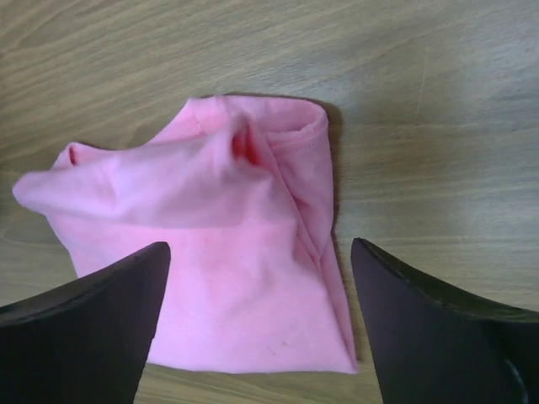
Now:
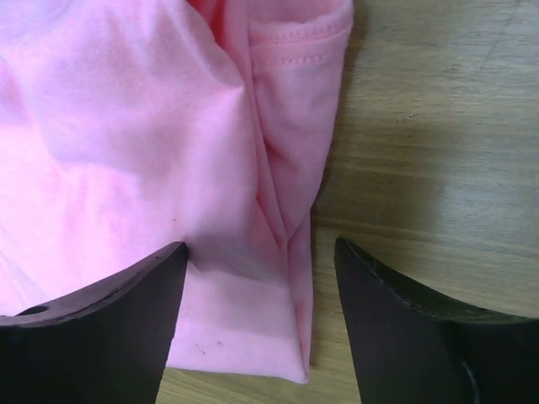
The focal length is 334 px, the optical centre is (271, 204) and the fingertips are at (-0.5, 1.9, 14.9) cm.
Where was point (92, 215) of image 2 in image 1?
[188, 259]
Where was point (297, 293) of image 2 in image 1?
[334, 298]
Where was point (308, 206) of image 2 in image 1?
[328, 231]
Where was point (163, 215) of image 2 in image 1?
[235, 255]
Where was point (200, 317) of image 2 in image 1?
[267, 325]
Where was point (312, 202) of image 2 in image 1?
[331, 228]
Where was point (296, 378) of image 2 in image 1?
[345, 364]
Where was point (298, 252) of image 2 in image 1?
[328, 265]
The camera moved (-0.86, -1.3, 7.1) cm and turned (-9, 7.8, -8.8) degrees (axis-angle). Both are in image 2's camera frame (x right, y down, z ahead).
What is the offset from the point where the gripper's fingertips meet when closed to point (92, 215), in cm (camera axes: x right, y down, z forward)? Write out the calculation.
Match in image 1: (188, 259)
Lens distortion: small
Corrected for the turn = (188, 259) rotated by (9, -7.8, 8.8) degrees = (135, 190)
Shift in x = 135 - 92 = 43 px
Pixels from centre = 135 - 271 = -136 px
Depth = (focal length * move right - pixels from centre * move ahead) / shift = (334 * (-0.86) - (-136) * 7.1) / 43 = (-287.24 - (-965.6)) / 43 = 678.36 / 43 = 15.8 cm
Right of the camera = (x - centre x) * depth / focal length = (92 - 271) * 15.8 / 334 = -8.5 cm
Down from the camera = (y - centre y) * depth / focal length = (215 - 204) * 15.8 / 334 = 0.5 cm
Offset = (right, down, depth) - fingertips = (-8.5, 0.5, 15.8) - (-0.5, 1.9, 14.9) = (-8.0, -1.4, 0.9) cm
Is that point where the fingertips would close? no
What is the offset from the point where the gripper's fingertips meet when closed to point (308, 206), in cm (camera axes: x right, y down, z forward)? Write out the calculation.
Match in image 1: (328, 231)
Lens distortion: small
Corrected for the turn = (328, 231) rotated by (9, -7.8, 8.8) degrees = (281, 183)
Shift in x = 281 - 308 = -27 px
Pixels from centre = 281 - 271 = 10 px
Depth = (focal length * move right - pixels from centre * move ahead) / shift = (334 * (-0.86) - 10 * 7.1) / (-27) = (-287.24 - 71) / (-27) = -358.24 / (-27) = 13.3 cm
Right of the camera = (x - centre x) * depth / focal length = (308 - 271) * 13.3 / 334 = 1.5 cm
Down from the camera = (y - centre y) * depth / focal length = (206 - 204) * 13.3 / 334 = 0.1 cm
Offset = (right, down, depth) - fingertips = (1.5, 0.1, 13.3) - (-0.5, 1.9, 14.9) = (2.0, -1.8, -1.6) cm
Is that point where the fingertips would close? no
